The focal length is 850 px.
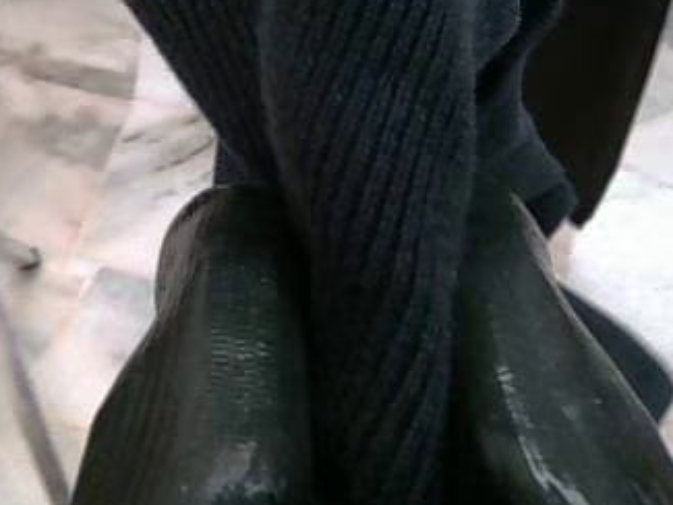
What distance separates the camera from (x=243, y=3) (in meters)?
0.072

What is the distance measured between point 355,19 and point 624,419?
3.4 cm

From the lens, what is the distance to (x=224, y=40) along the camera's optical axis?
0.243 ft

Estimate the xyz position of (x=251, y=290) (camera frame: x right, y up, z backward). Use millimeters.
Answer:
(-6, -3, -64)

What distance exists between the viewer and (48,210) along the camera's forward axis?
1107mm

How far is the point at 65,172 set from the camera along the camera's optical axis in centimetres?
115.0

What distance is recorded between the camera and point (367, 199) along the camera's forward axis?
62mm

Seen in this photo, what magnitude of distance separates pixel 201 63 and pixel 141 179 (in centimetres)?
110.5

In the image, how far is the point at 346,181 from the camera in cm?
6.3

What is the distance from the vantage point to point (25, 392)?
0.710 m

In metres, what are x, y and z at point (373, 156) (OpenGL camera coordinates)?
(0.003, 0.007, -0.062)

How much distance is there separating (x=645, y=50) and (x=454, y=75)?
2.359 feet

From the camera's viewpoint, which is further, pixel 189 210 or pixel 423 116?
pixel 189 210

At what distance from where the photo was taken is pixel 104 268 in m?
1.044

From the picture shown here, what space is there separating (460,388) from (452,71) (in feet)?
0.077

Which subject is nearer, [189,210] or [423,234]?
[423,234]

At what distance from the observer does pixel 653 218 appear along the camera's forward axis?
1.114 metres

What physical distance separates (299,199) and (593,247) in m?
1.068

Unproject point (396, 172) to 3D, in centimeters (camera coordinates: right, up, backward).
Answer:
(0.4, 0.6, -6.2)
